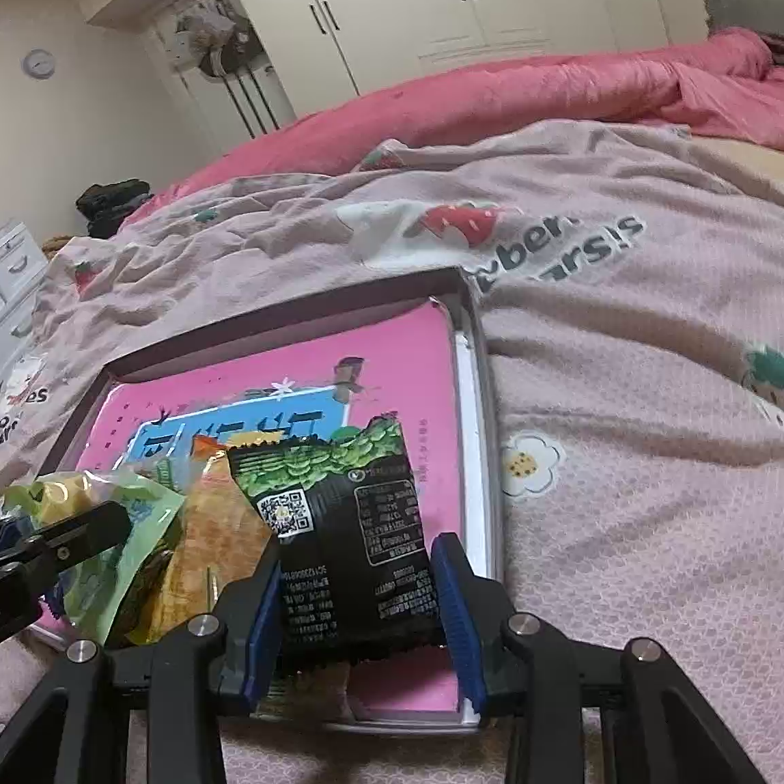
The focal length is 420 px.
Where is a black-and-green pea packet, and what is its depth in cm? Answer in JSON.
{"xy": [341, 509], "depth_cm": 11.0}
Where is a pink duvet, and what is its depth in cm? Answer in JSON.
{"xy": [474, 108], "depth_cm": 46.3}
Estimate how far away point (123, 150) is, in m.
1.839
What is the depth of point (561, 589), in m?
0.123
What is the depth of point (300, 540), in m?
0.106
